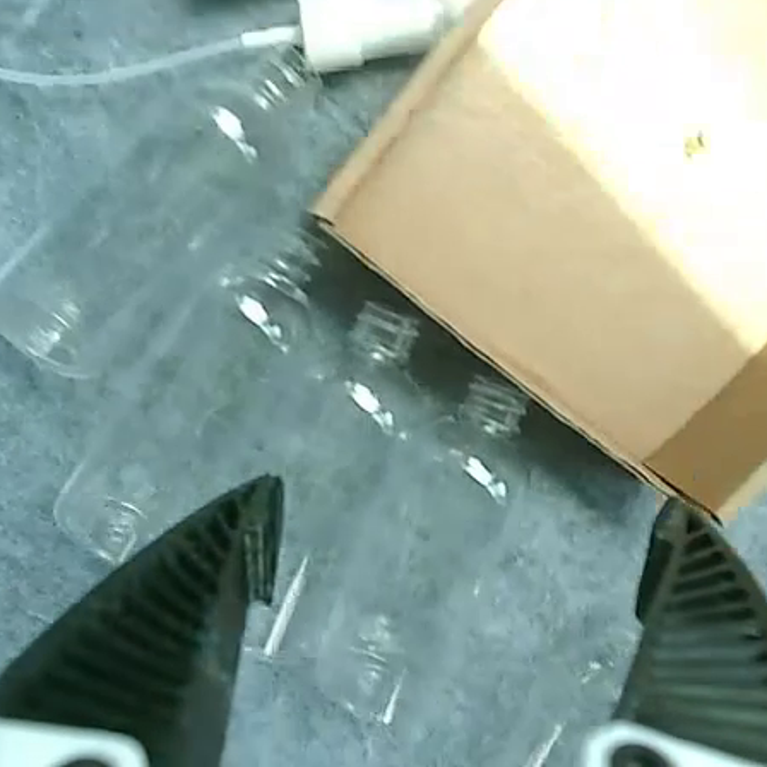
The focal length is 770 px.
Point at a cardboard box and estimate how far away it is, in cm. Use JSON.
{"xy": [618, 184], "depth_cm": 24.3}
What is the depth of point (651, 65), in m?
0.238
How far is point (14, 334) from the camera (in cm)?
24.6
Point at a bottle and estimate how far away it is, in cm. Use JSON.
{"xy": [184, 209], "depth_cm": 24.1}
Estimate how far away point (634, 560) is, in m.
0.263
